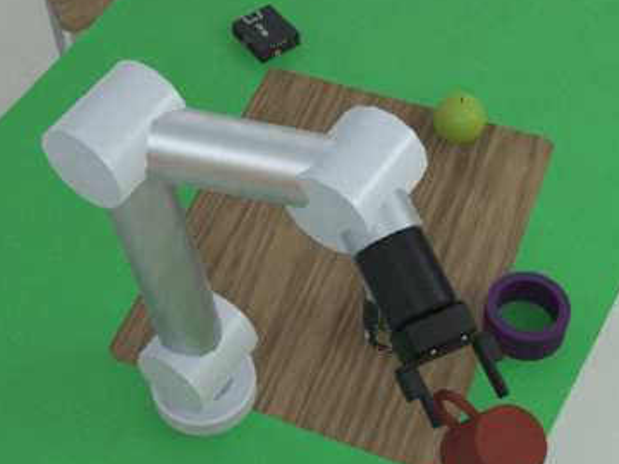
<question>How much farther away does the surface at [171, 394] sit than the mug at [489, 444]?</question>
<answer>Around 339 mm, I think.</answer>
<question>From the camera, how far is the surface at [167, 11]?</question>
<answer>It's about 1855 mm away.</answer>
<question>camera to the box at [265, 33] distance pls</question>
<answer>It's about 1779 mm away.</answer>
<question>Tell me the distance between the camera and the surface at [372, 210].</question>
<answer>The camera is 1064 mm from the surface at [372, 210].</answer>
<question>Can you tell me whether the surface at [208, 256] or the surface at [107, 176] is closer to the camera?</question>
<answer>It looks like the surface at [107, 176] is nearer.</answer>
<question>How far does the camera sit from the surface at [153, 183]?</question>
<answer>Its depth is about 1104 mm.</answer>
